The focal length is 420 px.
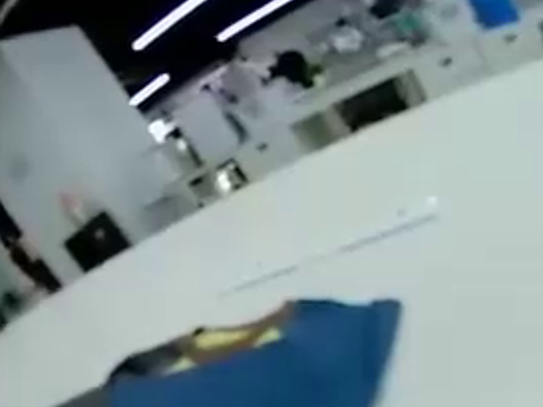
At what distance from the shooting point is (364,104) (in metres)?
3.264

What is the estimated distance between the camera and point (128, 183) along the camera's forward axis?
9.971 ft

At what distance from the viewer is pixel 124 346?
0.560m

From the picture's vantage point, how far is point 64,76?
2.968 metres

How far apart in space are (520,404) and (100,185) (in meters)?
2.954

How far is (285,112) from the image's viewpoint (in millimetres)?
2515

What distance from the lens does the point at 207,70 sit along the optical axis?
20.502ft

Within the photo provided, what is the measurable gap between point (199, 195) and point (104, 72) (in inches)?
57.19

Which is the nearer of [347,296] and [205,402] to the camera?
[205,402]

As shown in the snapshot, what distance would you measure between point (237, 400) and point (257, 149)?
224.9cm

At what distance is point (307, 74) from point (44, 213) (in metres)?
3.789

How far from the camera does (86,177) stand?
2769 millimetres

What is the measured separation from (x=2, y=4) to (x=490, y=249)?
337.6cm

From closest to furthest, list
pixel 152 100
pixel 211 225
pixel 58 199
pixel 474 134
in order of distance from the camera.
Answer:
pixel 474 134 < pixel 211 225 < pixel 58 199 < pixel 152 100

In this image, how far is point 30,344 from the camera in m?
0.942

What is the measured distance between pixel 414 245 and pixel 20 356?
3.284ft

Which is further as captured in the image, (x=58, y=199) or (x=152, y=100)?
(x=152, y=100)

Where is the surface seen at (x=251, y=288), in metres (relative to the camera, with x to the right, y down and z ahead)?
(-0.024, 0.107, 0.513)

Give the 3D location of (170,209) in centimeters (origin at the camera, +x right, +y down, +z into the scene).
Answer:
(-76.9, 3.6, 313.1)

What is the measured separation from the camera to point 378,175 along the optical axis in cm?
65.8

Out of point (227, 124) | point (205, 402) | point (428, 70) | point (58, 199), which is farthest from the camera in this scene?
point (58, 199)

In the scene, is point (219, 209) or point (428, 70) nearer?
point (219, 209)

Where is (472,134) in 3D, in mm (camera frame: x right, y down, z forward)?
(318, -124, 607)
